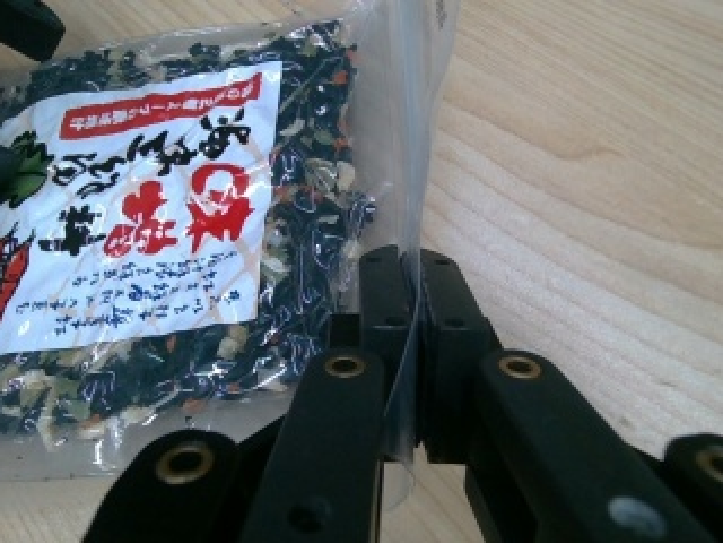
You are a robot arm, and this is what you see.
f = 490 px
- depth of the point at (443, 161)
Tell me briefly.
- Roughly 16.9 cm from the viewpoint.
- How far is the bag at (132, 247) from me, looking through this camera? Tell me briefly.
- Its depth is about 14.8 cm.
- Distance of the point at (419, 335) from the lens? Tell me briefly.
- Roughly 8.6 cm from the viewpoint.
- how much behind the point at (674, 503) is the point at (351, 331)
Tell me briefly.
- Approximately 4.3 cm.
